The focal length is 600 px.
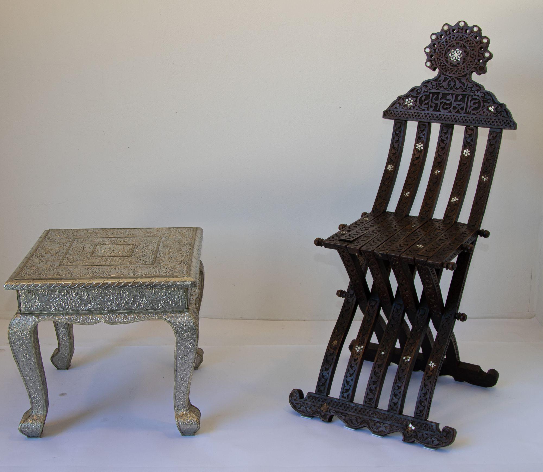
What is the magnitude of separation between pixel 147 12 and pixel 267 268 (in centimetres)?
136

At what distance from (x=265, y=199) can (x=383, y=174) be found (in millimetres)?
726

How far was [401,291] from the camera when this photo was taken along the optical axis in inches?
88.1

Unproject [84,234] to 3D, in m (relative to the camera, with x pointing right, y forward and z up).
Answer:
(-0.75, 2.42, 0.01)

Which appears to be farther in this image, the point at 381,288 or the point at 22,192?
the point at 22,192

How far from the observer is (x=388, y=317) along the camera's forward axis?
7.79 ft

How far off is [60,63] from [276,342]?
1.67 m

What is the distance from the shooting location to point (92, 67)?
111 inches

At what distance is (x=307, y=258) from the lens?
3.11 meters

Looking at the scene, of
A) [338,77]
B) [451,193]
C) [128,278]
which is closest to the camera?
[128,278]

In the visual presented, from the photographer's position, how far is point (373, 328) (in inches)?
93.3

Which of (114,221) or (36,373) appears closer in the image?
(36,373)

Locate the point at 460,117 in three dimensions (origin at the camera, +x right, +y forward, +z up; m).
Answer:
(0.74, 2.35, 0.46)

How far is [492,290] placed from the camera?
10.4 ft

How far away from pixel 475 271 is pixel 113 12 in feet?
7.18

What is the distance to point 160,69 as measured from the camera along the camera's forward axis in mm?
2820

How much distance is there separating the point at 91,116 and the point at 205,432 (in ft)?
5.17

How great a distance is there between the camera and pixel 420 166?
248 centimetres

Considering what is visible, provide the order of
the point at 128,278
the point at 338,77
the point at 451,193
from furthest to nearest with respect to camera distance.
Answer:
the point at 338,77
the point at 451,193
the point at 128,278

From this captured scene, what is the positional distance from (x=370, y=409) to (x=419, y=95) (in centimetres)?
124

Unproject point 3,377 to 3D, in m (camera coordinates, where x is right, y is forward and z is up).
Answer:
(-1.15, 2.58, -0.60)

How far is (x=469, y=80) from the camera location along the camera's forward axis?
234cm

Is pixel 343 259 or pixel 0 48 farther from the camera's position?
pixel 0 48
